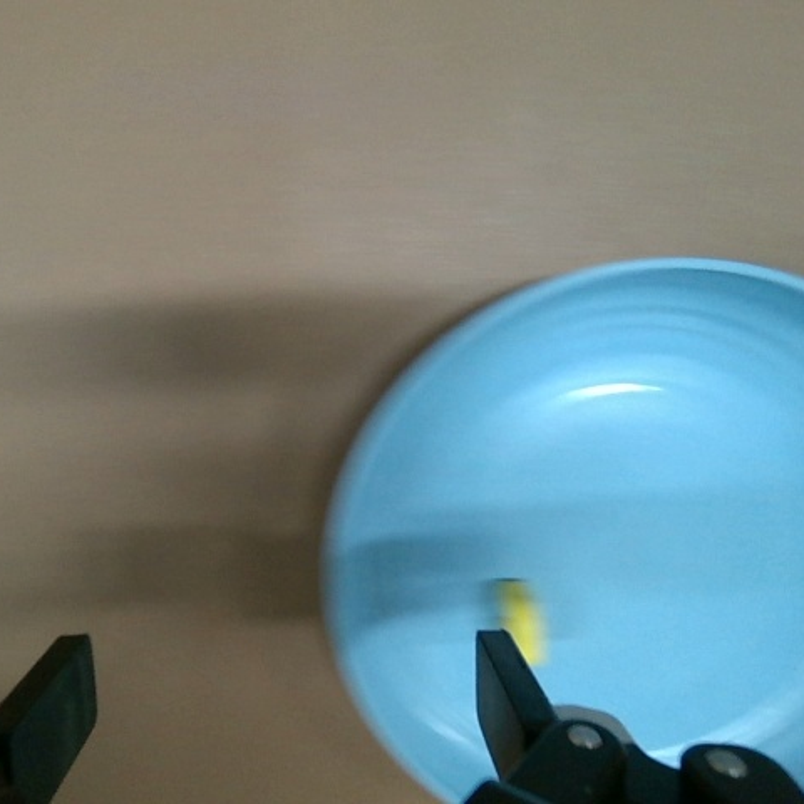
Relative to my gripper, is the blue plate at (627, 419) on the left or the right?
right

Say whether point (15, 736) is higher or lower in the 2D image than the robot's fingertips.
lower

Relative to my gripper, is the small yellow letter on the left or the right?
right

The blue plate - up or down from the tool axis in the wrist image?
up

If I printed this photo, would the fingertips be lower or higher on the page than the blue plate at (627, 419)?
lower

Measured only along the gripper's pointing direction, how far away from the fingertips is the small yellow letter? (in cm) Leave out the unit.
4.9

